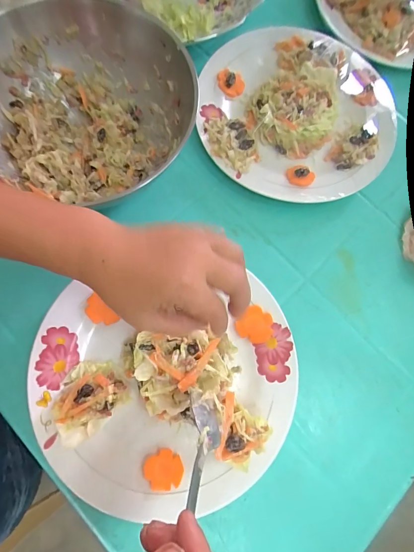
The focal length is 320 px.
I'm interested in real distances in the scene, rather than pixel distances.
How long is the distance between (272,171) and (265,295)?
0.16 meters

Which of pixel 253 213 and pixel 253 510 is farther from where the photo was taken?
pixel 253 213

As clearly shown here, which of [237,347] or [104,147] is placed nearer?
[237,347]

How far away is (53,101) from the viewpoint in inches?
15.29

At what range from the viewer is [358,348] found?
1.162 feet

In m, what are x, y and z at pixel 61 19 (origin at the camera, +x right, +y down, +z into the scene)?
(-0.156, -0.274, 0.343)

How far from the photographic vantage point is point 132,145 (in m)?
0.40

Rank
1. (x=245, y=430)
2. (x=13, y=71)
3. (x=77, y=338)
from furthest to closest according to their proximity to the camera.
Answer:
(x=13, y=71) > (x=77, y=338) > (x=245, y=430)

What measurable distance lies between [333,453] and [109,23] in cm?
52.4

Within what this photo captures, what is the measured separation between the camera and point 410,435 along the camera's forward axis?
1.112ft

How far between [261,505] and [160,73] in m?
0.47

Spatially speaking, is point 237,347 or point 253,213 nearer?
point 237,347

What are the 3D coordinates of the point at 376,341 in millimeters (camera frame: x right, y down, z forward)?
(190, 73, 358)

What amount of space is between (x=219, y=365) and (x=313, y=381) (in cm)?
11.4

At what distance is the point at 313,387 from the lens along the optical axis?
0.34 metres

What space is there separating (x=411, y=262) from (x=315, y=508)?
292 mm

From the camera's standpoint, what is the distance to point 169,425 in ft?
1.04

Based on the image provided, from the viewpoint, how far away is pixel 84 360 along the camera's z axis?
325 mm

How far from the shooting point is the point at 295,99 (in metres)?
0.39

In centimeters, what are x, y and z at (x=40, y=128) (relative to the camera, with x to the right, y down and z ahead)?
(-18.3, -16.2, 35.3)

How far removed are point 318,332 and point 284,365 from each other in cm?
6.0

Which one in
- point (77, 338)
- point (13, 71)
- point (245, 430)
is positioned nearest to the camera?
point (245, 430)

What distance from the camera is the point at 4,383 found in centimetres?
32.1
